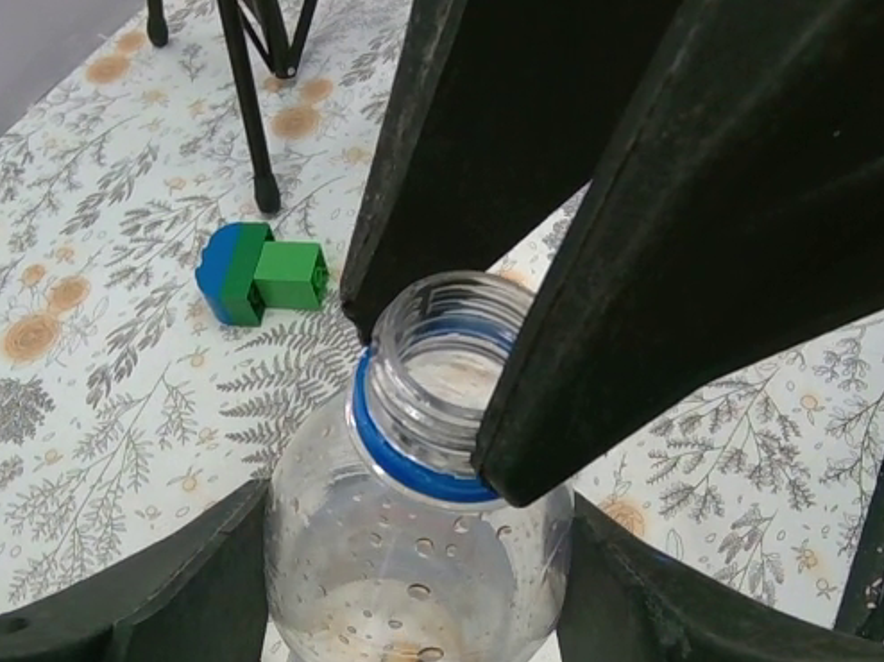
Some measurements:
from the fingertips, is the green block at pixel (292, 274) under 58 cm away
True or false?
true
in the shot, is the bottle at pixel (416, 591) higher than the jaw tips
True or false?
false
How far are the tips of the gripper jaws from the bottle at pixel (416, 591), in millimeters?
approx 40 mm
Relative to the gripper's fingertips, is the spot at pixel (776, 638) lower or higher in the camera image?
lower
